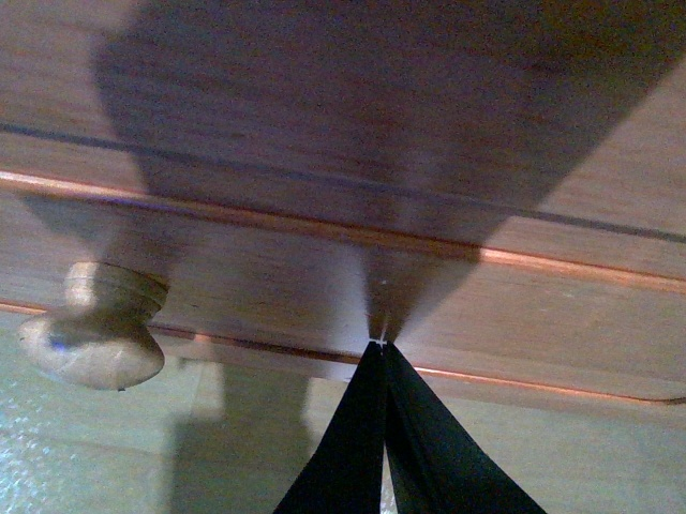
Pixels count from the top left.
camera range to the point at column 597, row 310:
0.08m
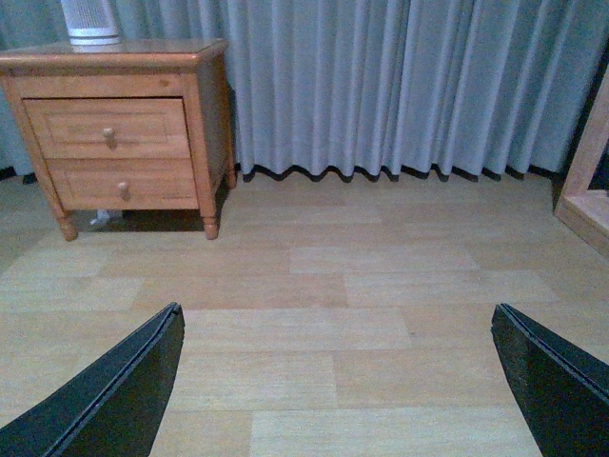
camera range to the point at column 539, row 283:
0.98m
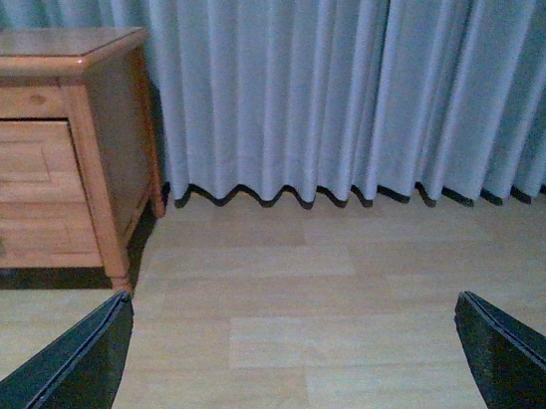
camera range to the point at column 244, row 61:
0.96m
